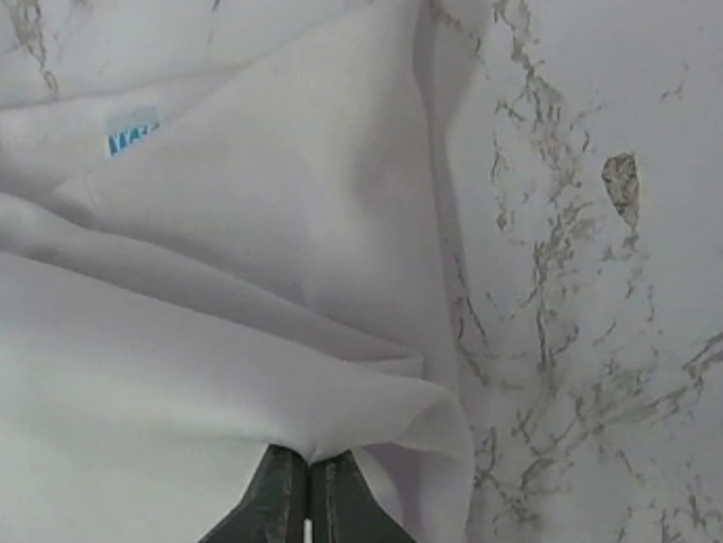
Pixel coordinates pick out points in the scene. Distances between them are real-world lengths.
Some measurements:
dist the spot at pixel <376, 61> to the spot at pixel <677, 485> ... 11.3 cm
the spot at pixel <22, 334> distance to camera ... 19.5 cm
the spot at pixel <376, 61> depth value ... 19.1 cm
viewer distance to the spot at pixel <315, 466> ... 12.4 cm
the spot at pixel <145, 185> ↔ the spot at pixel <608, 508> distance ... 14.3 cm
